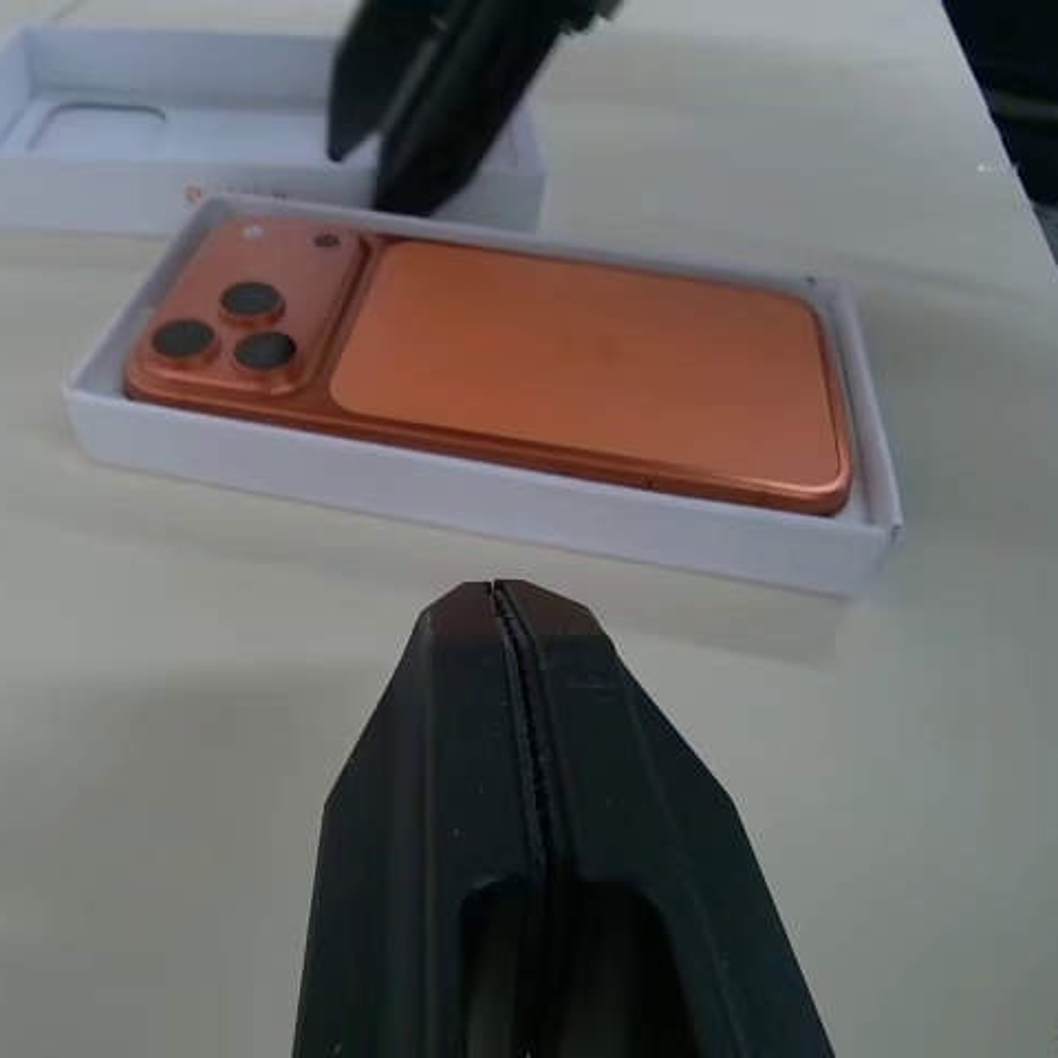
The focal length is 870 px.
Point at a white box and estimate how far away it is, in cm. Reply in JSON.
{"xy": [805, 552], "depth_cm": 17.7}
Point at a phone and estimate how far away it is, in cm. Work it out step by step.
Location: (536, 362)
Edges: (164, 298), (845, 411)
Span in the image = √((845 - 164)² + (411 - 298)²) = 690 px
Physical span ≈ 15.8 cm
Distance = focal length × physical span / span in the image = 870 × 15.8 / 690 = 19.9 cm
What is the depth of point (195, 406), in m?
0.187
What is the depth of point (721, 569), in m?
0.183
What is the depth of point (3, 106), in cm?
29.1
